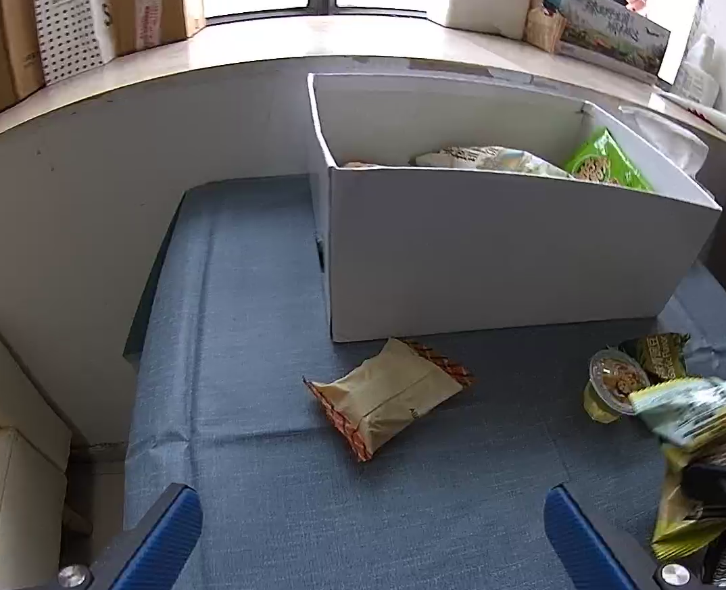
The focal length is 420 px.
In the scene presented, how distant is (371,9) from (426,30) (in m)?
0.28

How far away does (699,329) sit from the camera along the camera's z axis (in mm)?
295

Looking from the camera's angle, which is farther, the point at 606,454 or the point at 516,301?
the point at 516,301

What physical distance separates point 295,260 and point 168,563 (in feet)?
0.86

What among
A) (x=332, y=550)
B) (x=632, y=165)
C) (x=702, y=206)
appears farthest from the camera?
(x=632, y=165)

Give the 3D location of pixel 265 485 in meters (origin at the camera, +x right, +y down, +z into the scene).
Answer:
(-0.051, 0.095, 0.191)

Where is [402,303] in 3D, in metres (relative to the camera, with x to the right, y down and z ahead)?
(0.023, 0.005, 0.246)

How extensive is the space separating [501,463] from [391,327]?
0.349 feet

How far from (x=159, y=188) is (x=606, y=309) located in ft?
1.47

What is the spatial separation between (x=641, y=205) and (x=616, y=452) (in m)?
0.16

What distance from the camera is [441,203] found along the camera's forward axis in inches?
7.91

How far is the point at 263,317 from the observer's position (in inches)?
10.90

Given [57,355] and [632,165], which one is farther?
[57,355]

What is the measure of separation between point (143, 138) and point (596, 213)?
0.41m

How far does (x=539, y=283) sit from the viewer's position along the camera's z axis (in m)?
0.25

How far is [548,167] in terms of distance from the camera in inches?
10.54

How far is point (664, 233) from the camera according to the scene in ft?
0.76

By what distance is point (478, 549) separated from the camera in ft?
0.56

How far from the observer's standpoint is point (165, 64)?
1.266 ft

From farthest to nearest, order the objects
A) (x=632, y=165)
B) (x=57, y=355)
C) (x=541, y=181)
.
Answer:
(x=57, y=355) → (x=632, y=165) → (x=541, y=181)

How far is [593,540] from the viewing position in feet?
0.23

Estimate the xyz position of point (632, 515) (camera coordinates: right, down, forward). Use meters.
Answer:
(0.158, 0.121, 0.178)

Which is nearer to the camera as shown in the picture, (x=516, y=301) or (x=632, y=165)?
(x=516, y=301)
